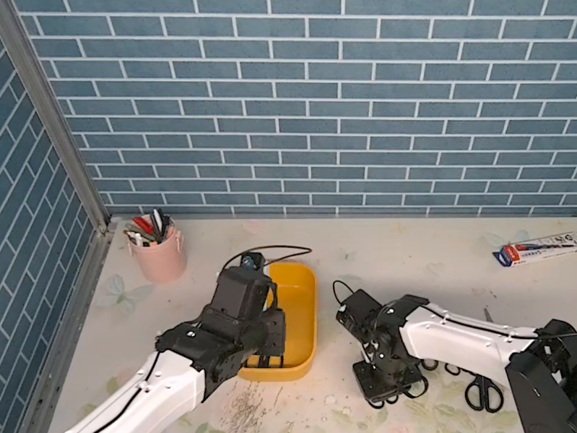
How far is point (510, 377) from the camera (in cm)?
54.9
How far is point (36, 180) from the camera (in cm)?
101.0
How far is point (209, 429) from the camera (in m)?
0.911
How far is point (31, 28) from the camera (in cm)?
92.4
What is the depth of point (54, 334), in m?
1.084
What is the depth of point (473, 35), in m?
0.935
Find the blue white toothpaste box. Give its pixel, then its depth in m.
(547, 246), 1.168 m
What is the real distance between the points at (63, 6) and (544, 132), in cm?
92.6
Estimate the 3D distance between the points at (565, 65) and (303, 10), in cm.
49.1
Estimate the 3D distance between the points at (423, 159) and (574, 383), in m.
0.682
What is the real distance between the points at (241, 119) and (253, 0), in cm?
24.1
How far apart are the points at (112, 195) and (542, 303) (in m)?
0.981
